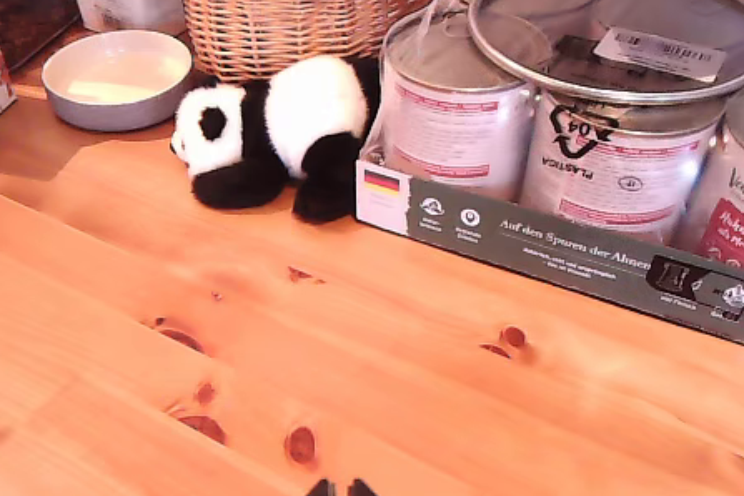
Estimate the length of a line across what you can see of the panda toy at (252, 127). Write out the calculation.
Actual size ≈ 14.2 cm
Edges: (175, 116), (361, 143)
Size in the image = √((361 − 175)² + (143 − 116)²) = 188 px
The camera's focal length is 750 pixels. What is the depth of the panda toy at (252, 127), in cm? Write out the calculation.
Depth = focal length × actual size / size in the image = 750 × 14.2 / 188 = 56.6 cm
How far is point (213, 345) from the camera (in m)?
0.47
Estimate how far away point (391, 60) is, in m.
0.46
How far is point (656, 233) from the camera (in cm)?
45.5
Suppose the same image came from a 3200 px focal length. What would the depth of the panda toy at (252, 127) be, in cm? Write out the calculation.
Depth = focal length × actual size / size in the image = 3200 × 14.2 / 188 = 241.7 cm
